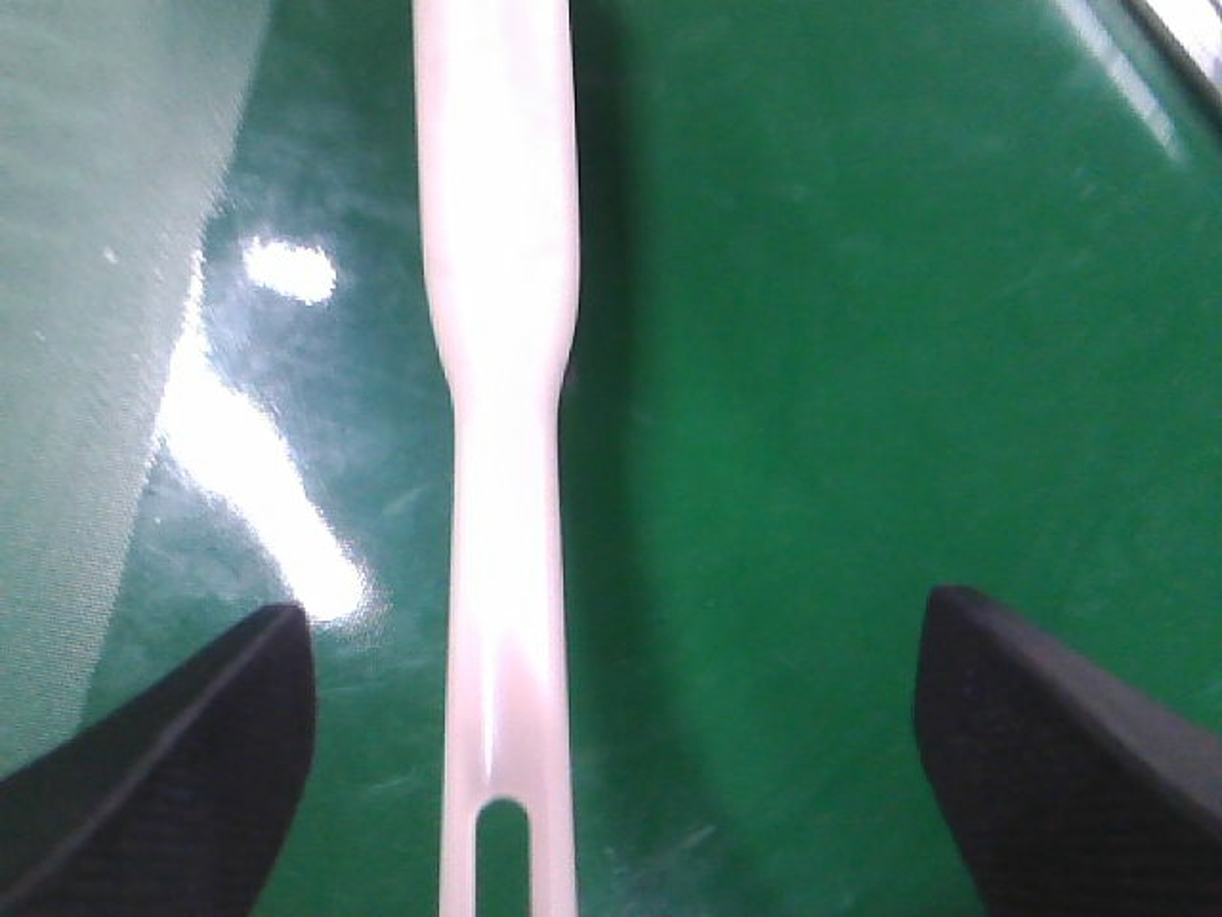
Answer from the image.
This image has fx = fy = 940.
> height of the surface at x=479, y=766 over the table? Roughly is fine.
78 mm
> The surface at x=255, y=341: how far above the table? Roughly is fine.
0 mm
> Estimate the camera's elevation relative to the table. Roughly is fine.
269 mm
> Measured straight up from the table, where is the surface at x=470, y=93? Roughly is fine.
57 mm
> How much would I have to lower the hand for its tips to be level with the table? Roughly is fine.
146 mm
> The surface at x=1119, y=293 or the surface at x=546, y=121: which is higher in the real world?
the surface at x=546, y=121
